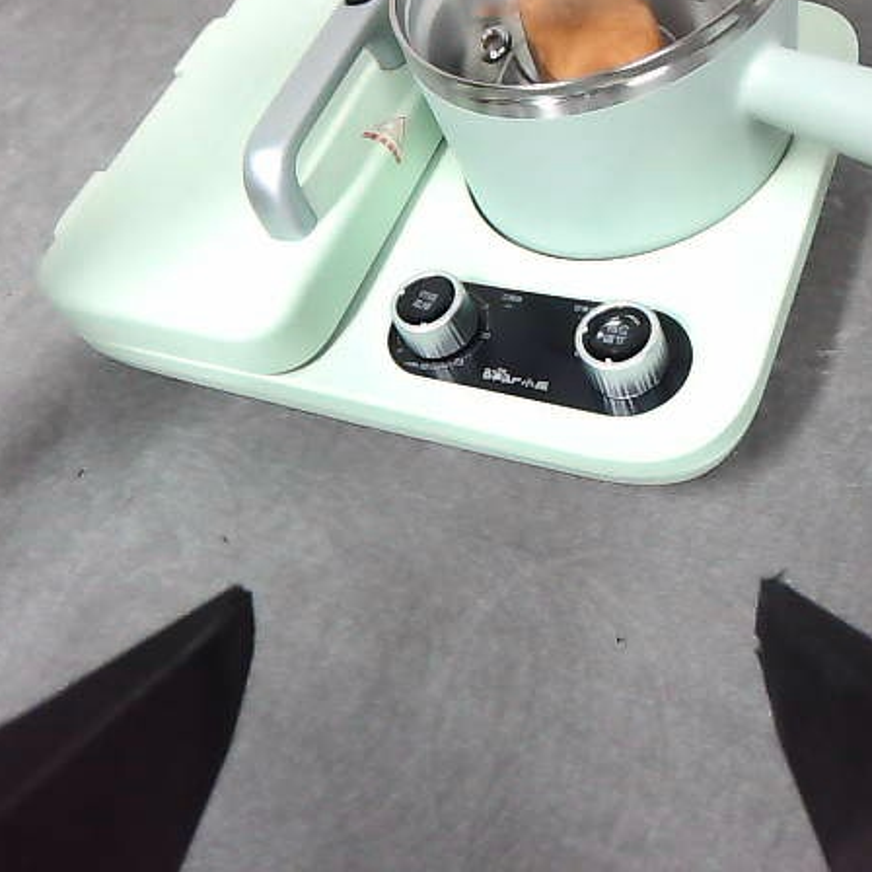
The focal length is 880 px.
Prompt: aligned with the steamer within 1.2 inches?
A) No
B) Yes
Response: A

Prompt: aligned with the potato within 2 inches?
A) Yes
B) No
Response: B

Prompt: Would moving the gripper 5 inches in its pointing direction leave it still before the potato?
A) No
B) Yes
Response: B

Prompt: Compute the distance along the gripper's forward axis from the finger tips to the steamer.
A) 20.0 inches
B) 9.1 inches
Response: B

